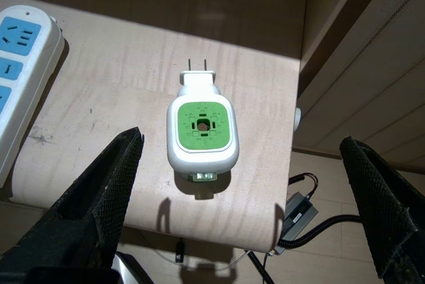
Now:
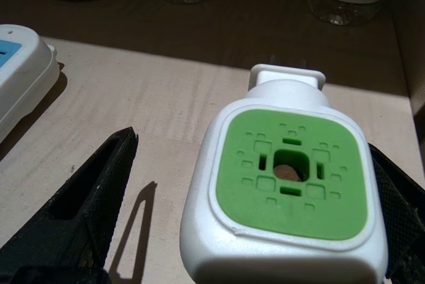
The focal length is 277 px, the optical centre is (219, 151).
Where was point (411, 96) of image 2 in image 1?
[301, 58]
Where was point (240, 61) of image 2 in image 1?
[193, 28]
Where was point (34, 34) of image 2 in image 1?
[46, 15]
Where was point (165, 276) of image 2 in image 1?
[155, 166]
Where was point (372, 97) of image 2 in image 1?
[277, 59]
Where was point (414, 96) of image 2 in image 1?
[302, 58]
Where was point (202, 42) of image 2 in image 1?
[165, 10]
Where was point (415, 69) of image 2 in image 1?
[306, 40]
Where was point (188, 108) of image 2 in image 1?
[159, 67]
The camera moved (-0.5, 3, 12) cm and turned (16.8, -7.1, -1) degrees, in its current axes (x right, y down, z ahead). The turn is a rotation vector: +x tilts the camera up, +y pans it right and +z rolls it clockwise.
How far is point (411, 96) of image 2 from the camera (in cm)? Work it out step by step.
Match in image 1: (301, 58)
Lens distortion: small
With the camera's turn undone = (301, 58) rotated by (-16.8, 7.1, 1) degrees = (336, 142)
Shift in x = 336 - 411 = -75 px
Pixels from centre = 336 - 219 = 117 px
Depth = (focal length * move right - pixels from centre * move ahead) / shift = (277 * (-0.5) - 117 * 12) / (-75) = (-138.5 - 1404) / (-75) = -1542.5 / (-75) = 20.6 cm
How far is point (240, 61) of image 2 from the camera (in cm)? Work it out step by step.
Match in image 1: (193, 28)
Lens distortion: small
With the camera's turn undone = (193, 28) rotated by (-16.8, 7.1, 1) degrees = (230, 117)
Shift in y = 117 - 61 = 56 px
Pixels from centre = 117 - 151 = -34 px
Depth = (focal length * move down - pixels from centre * move ahead) / shift = (277 * 3 - (-34) * 12) / 56 = (831 - (-408)) / 56 = 1239 / 56 = 22.1 cm
